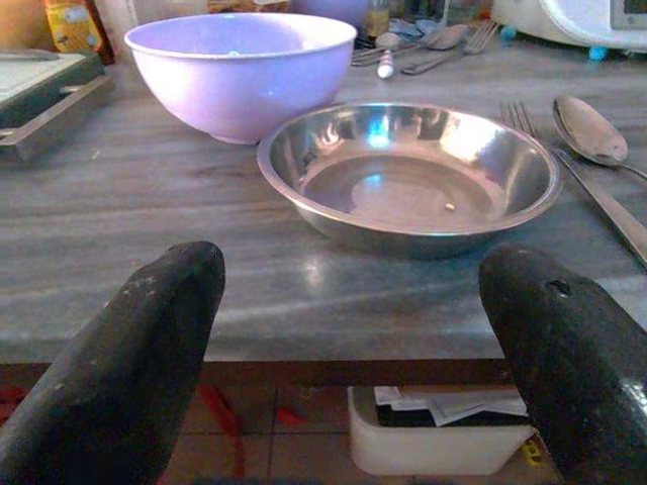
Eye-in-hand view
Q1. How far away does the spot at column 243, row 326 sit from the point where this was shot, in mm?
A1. 155 mm.

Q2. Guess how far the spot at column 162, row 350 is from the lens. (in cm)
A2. 6.7 cm.

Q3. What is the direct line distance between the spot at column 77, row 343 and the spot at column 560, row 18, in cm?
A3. 57.7 cm.

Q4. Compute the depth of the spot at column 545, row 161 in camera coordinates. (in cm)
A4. 19.8 cm.

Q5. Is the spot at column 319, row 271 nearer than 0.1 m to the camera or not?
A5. No.

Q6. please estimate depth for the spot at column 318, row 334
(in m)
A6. 0.154 m.

